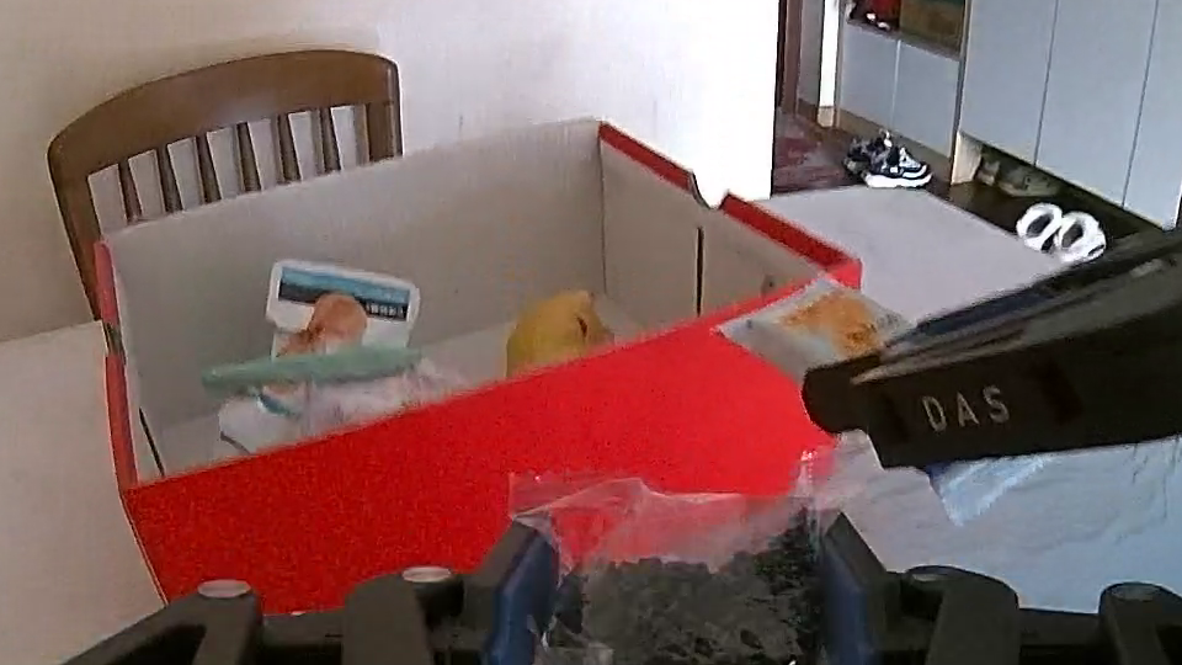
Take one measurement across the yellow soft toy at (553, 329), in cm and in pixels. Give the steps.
Actual span: about 4.6 cm
Endpoints: (508, 344), (599, 315)
Apparent span = sqrt((599 - 508)^2 + (344 - 315)^2) = 96 px
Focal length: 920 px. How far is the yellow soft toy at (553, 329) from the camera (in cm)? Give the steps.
Depth = focal length * actual span / apparent span = 920 * 4.6 / 96 = 44.1 cm
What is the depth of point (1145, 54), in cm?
204.3
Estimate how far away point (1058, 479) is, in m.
0.408
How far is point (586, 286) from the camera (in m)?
0.546
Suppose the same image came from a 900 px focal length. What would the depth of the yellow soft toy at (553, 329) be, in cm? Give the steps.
Depth = focal length * actual span / apparent span = 900 * 4.6 / 96 = 43.1 cm
